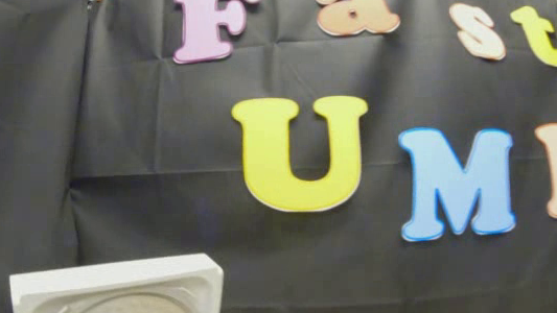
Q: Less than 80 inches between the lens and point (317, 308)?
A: Yes.
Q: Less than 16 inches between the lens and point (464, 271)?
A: No.
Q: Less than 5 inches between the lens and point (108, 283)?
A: No.
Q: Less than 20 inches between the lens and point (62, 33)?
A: No.
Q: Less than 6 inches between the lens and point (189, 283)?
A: No.
